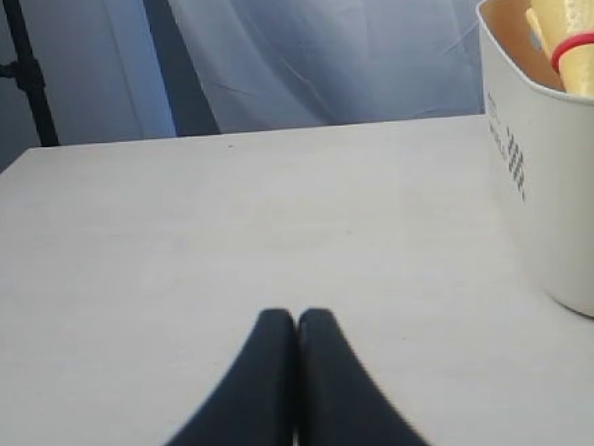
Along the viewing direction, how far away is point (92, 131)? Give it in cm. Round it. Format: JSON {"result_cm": 116}
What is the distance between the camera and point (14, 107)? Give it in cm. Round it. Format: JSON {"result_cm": 107}
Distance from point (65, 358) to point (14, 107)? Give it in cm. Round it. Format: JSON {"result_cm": 75}
